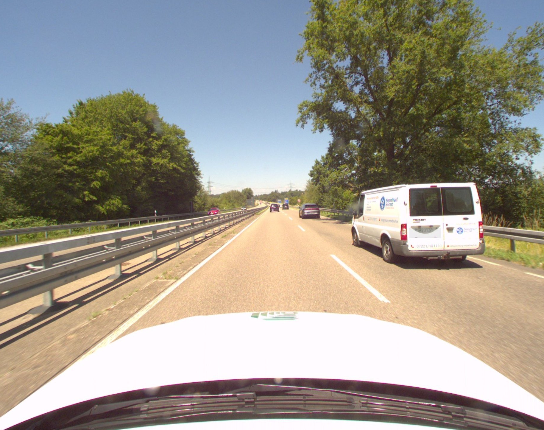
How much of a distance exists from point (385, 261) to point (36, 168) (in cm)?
2438

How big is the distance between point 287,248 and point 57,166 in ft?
77.3

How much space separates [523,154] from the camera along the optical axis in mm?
16184

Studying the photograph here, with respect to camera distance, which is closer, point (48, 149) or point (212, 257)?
point (212, 257)

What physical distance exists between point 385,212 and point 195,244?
734 centimetres

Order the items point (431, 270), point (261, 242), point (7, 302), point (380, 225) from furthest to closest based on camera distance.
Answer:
1. point (261, 242)
2. point (380, 225)
3. point (431, 270)
4. point (7, 302)

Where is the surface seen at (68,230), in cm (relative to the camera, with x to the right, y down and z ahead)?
(-1503, 115, 2135)

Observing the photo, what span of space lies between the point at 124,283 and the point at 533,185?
23.2 metres

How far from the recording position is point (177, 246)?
414 inches

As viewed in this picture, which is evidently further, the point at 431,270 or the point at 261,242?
the point at 261,242

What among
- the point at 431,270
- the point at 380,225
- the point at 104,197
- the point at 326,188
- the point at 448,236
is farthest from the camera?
the point at 326,188

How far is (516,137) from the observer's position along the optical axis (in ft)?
53.8

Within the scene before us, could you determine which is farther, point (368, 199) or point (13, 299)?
point (368, 199)

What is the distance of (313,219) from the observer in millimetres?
25985

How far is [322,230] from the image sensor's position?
53.1 ft

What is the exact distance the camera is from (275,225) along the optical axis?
20.5 meters

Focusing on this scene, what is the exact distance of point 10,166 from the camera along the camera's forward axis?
61.5 feet

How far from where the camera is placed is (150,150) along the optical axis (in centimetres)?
3523

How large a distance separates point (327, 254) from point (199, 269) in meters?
3.76

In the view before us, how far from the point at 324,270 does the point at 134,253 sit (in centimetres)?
433

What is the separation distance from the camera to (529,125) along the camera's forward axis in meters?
17.4

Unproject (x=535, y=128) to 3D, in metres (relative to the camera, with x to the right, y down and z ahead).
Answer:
(15.20, -4.96, 16.52)

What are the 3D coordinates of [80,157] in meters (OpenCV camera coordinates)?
(-16.59, -4.90, 24.76)
